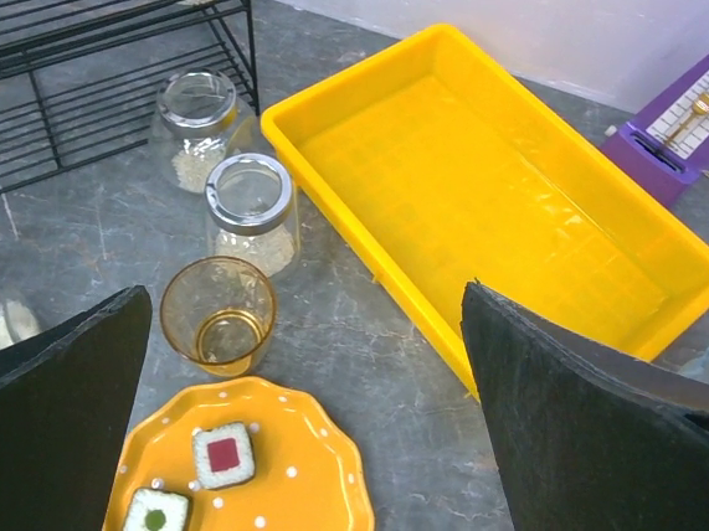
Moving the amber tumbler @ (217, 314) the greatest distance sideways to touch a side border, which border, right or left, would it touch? right
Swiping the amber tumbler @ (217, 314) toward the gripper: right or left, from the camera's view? right
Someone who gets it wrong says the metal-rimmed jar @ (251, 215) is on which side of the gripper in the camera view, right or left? right
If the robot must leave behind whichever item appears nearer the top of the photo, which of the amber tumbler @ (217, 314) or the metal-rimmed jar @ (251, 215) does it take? the amber tumbler
